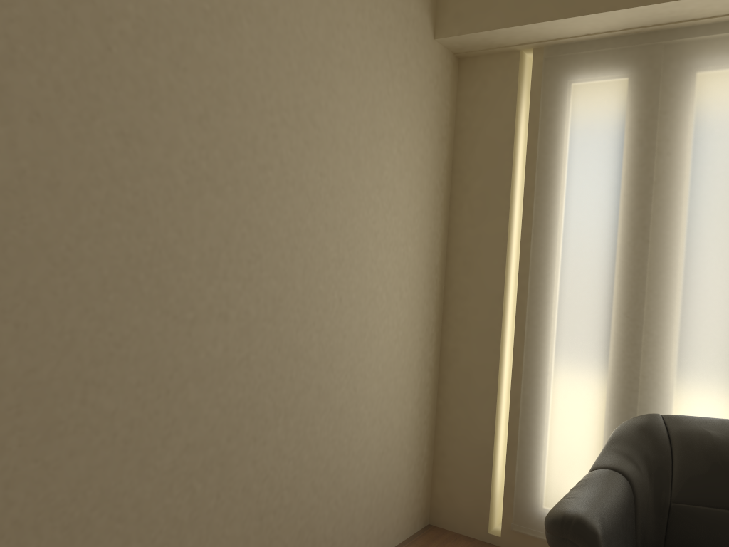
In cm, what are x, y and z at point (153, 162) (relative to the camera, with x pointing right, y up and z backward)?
(-62, 33, -186)

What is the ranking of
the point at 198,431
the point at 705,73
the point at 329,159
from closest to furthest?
the point at 198,431 < the point at 329,159 < the point at 705,73

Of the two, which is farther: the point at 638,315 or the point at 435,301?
the point at 435,301

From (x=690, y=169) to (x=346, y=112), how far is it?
1.56 m

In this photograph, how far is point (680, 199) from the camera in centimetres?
285

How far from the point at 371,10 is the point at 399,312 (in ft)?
4.57

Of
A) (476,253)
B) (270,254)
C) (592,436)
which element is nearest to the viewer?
(270,254)

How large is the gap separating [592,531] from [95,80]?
79.8 inches

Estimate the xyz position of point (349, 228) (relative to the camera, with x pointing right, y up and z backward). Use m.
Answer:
(-0.06, 0.19, -2.72)

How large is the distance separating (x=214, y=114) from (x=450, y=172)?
1739 mm

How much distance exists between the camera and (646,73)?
2936mm

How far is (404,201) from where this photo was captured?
308 cm

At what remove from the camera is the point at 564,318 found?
3122 mm

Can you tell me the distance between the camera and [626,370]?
117 inches

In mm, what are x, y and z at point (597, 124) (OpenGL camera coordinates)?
(1128, 721, -3053)

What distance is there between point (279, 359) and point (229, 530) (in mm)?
620

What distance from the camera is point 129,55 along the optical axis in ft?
5.82

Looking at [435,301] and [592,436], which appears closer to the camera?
[592,436]

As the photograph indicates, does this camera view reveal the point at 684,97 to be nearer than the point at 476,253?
Yes

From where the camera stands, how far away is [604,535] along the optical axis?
2.07 meters

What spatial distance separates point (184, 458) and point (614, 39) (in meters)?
2.66

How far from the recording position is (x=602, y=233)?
9.94 feet

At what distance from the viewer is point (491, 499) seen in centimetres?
335
